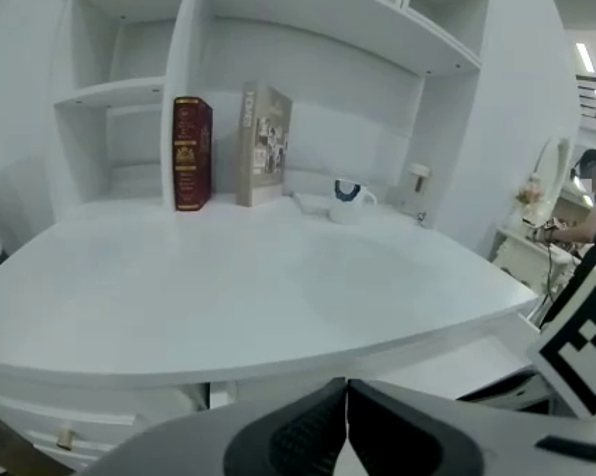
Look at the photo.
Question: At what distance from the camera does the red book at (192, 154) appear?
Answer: 42.0 centimeters.

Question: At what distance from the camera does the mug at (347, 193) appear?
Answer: 44.4 centimeters.

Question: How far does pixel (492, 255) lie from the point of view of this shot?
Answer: 110.0 centimeters.

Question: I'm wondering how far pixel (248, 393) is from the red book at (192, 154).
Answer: 43.4 centimeters.

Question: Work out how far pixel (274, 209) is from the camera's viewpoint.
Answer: 53.6 centimeters.

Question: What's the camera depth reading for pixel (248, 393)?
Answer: 22.7 centimeters.

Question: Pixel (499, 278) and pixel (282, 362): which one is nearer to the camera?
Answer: Pixel (282, 362).

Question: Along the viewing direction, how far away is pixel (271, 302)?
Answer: 20.8 centimeters.

